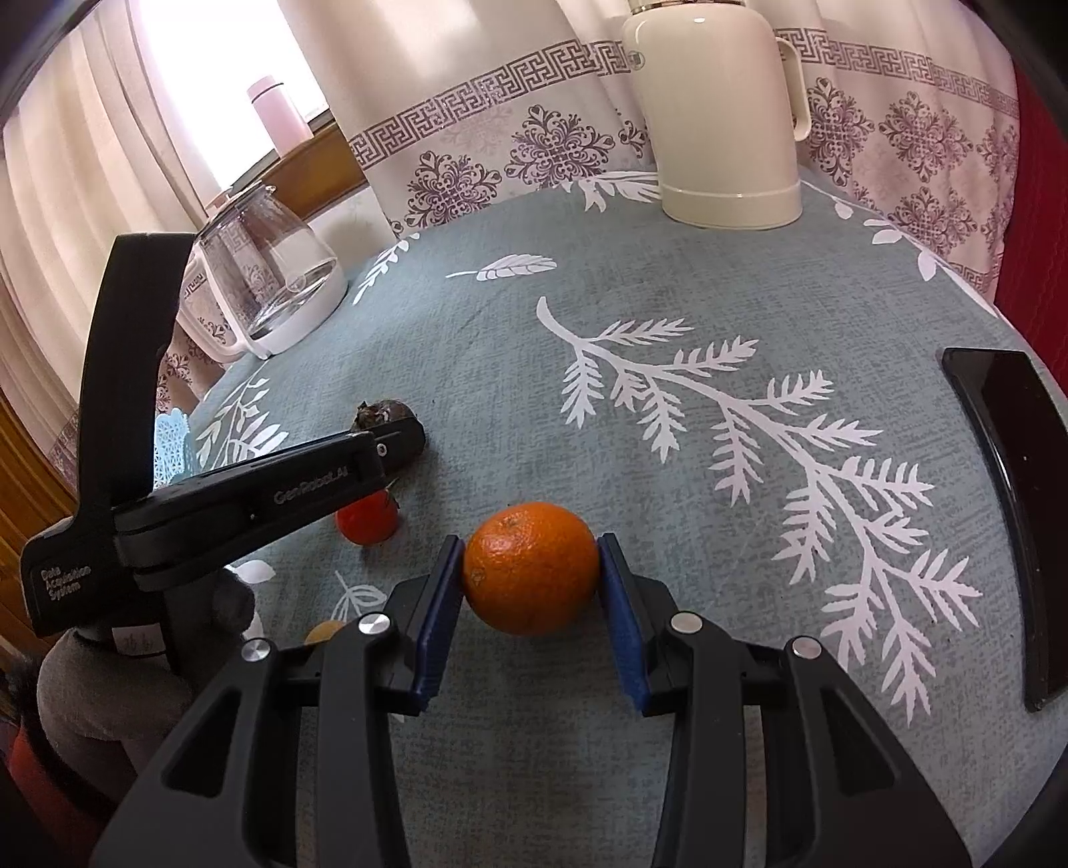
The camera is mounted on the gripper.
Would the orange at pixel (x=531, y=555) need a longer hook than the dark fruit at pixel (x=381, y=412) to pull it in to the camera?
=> no
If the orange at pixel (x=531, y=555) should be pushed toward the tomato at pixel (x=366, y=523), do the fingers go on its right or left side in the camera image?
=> right
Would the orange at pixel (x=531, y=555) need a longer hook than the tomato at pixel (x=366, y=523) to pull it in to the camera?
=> no
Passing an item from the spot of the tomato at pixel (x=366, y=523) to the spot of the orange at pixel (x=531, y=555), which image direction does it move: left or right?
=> right
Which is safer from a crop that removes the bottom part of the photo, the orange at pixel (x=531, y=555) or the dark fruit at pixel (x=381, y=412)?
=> the dark fruit
